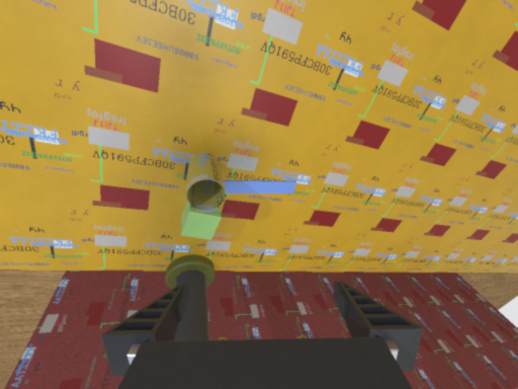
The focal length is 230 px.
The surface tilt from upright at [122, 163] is 90 deg.
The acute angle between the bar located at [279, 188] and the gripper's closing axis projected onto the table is 10 deg.
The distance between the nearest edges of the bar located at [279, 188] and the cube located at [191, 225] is 12 mm.
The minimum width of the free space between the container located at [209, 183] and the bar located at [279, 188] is 13 mm.
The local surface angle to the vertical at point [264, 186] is 88 deg.
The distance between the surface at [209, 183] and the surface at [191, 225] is 65 mm.
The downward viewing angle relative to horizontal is 53 deg.
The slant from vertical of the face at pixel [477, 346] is 0 deg.
